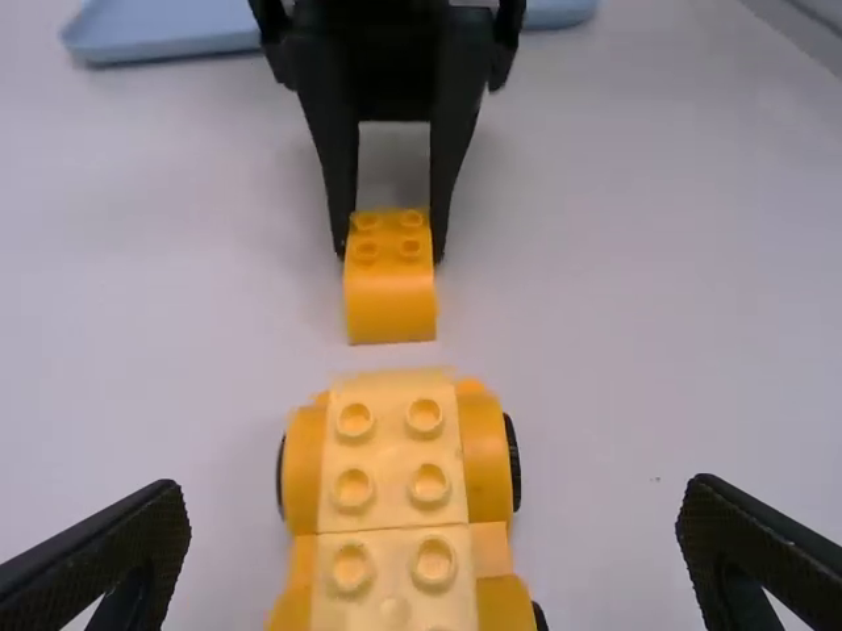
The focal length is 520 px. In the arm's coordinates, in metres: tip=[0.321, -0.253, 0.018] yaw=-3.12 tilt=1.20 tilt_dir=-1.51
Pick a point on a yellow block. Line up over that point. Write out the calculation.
Yellow block: pixel (390, 283)
Going straight down, the gripper lands at: (442, 535)
Gap right in the picture ≈ -0.018 m
Gap up in the picture ≈ 0.092 m
Picture right, in the arm's axes = (cos(yaw), sin(yaw)) = (cos(-3.12), sin(-3.12)) = (-1.000, -0.022)
Picture up, in the arm's axes = (-sin(yaw), cos(yaw)) = (0.022, -1.000)
Move = gap right × picture right + gap up × picture up = -0.018 × (-1.000, -0.022) + 0.092 × (0.022, -1.000) = (0.020, -0.092) m
New position = tip + move = (0.321, -0.253) + (0.020, -0.092) = (0.341, -0.345) m
Distance to move = √(0.020² + (-0.092)²) = 0.094 m
Lined up before the move (within 0.02 m)? 0.094 ≥ 0.02, so no
